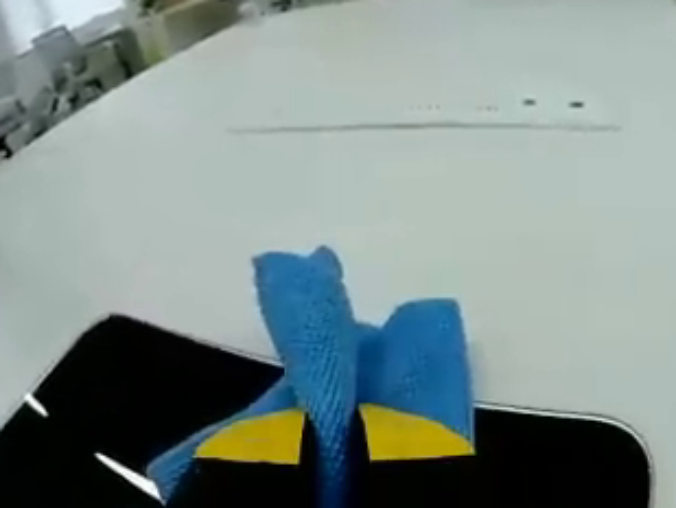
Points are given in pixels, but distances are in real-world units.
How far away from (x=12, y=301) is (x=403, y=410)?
25.4 cm

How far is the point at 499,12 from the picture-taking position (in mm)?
512

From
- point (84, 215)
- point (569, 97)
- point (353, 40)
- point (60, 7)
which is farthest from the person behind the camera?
point (60, 7)

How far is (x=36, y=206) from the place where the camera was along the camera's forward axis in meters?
0.353

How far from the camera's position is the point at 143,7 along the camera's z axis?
10.472ft

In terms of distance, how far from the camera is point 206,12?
3.090 metres

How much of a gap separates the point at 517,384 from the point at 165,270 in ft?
0.578

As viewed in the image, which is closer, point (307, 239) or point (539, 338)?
point (539, 338)

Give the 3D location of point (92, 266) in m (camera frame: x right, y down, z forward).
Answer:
(-0.146, 0.010, 0.247)

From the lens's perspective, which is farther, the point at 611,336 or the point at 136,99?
the point at 136,99

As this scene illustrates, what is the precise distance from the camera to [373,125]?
30.7 centimetres

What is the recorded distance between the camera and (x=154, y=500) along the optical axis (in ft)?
0.381

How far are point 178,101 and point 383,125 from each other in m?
0.304

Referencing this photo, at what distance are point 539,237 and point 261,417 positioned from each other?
0.458ft

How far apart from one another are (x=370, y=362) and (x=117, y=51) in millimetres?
4061

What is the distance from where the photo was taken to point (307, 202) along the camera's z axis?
24.7 centimetres

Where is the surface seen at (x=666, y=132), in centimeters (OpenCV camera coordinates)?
(19.8, -6.6, 21.7)

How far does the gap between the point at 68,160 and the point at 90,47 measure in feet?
11.712

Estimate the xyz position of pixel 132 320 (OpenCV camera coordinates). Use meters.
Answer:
(-0.093, 0.032, 0.193)

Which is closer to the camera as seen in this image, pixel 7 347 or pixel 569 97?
pixel 7 347

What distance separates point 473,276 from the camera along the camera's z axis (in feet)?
0.574

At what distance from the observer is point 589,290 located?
15.3cm

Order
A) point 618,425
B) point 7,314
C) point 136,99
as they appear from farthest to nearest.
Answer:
point 136,99, point 7,314, point 618,425
